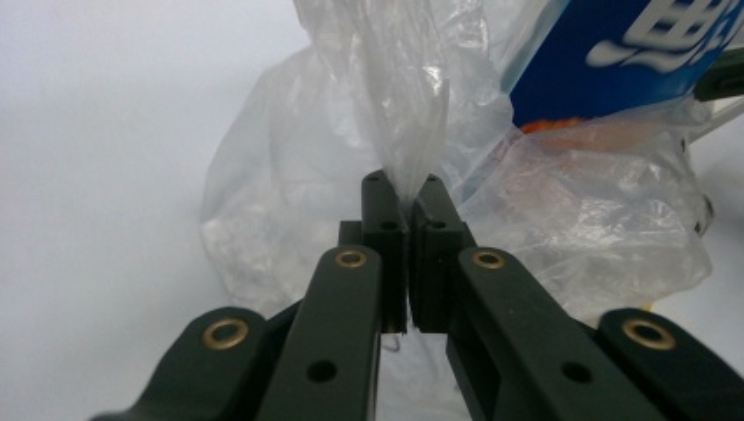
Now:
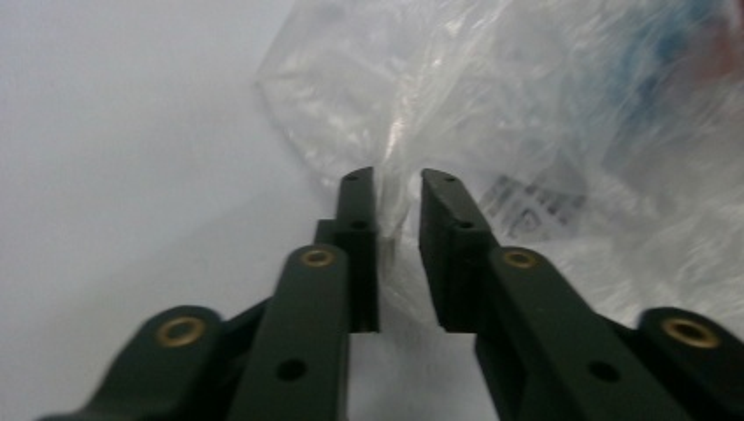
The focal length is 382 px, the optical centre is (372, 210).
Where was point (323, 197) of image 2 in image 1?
hidden
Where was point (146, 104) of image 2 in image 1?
[120, 264]
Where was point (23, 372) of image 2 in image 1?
out of view
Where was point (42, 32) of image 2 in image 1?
[51, 214]
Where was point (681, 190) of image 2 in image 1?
hidden
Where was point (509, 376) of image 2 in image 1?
on the gripper
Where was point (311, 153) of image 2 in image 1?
[237, 293]
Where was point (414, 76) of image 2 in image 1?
[314, 231]
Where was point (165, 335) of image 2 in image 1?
on the gripper
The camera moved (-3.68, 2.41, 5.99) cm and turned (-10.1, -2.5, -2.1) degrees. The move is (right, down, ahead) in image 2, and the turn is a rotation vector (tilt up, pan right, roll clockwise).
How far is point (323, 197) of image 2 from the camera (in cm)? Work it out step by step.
Same point in image 1: hidden, so can't triangulate
Depth by eye ~ 11.5 cm
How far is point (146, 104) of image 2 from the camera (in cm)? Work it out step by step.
Same point in image 1: (120, 264)
Lens distortion: small
Corrected for the turn = (120, 264) rotated by (10.1, 2.5, 2.1) degrees = (144, 187)
Disparity in y = 187 - 104 = 83 px
Pixels from centre = 187 - 210 = -23 px
Depth = (focal length * move down - pixels from centre * move ahead) / disparity = (382 * 2.41 - (-23) * 5.99) / 83 = (920.62 - (-137.77)) / 83 = 1058.39 / 83 = 12.8 cm
